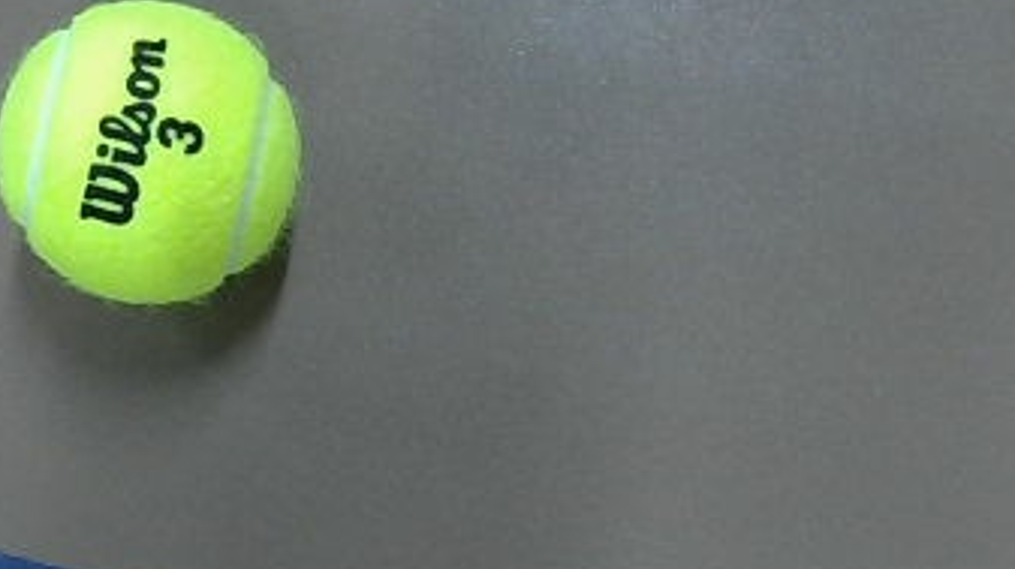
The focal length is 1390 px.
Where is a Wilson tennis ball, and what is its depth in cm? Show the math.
Location: (146, 124)
Opposite edges: (147, 1), (147, 302)
Size in pixels = 302 - 1 = 301 px
Physical size ≈ 6.6 cm
Distance = focal length × physical size / size in pixels = 1390 × 6.6 / 301 = 30.5 cm
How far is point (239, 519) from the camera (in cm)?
34.7
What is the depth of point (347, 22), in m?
0.355
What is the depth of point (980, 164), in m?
0.336
